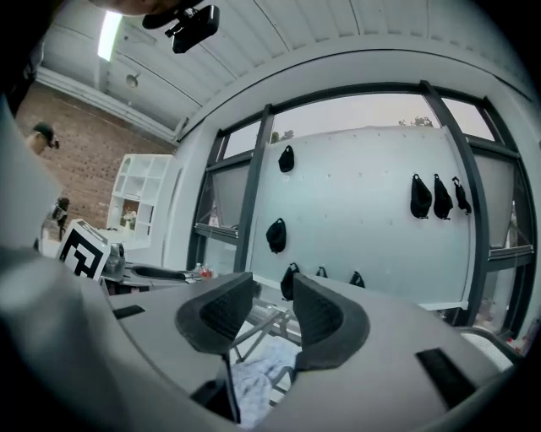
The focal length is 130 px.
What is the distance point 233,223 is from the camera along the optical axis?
1.31 m

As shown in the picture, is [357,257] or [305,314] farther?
[357,257]

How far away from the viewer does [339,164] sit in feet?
2.67

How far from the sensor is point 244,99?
123.5cm

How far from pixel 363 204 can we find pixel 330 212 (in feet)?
0.69

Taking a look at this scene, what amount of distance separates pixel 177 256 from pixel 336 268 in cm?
167.9

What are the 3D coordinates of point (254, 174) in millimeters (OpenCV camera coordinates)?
(-154, -309, 1108)

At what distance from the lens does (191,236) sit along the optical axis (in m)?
1.46

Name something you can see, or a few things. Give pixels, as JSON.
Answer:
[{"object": "cloth", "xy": [253, 380]}]

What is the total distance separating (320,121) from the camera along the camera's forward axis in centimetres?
98.5

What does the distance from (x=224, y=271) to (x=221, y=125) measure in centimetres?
203.6

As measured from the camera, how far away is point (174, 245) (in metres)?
1.29

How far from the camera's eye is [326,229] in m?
0.78

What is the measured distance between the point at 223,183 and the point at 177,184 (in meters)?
0.68

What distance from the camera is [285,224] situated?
3.086 feet

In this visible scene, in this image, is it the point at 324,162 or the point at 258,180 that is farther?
the point at 258,180

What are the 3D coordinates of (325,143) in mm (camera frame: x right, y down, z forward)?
(422, -521, 904)
